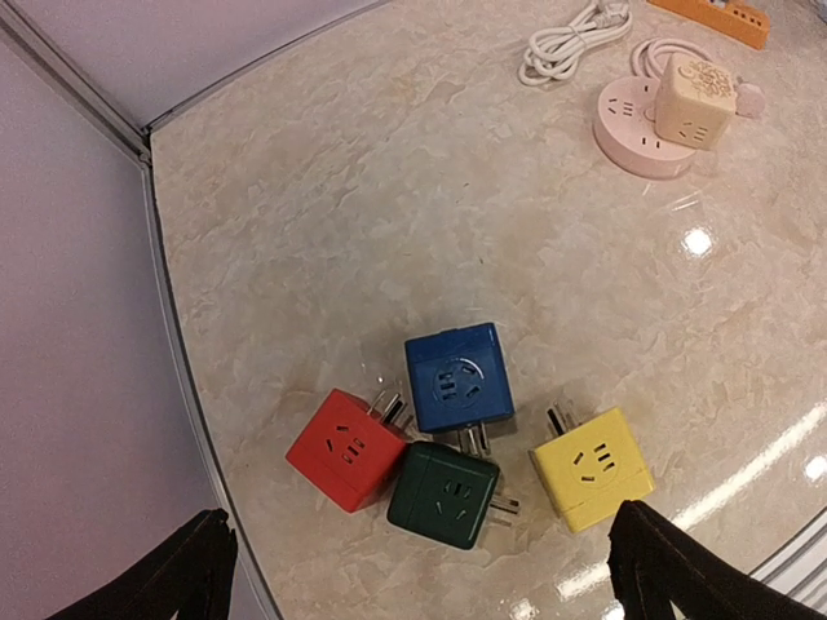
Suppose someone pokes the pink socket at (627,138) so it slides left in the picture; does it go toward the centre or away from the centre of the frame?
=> toward the centre
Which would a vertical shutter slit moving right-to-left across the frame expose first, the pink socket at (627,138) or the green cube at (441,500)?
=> the pink socket
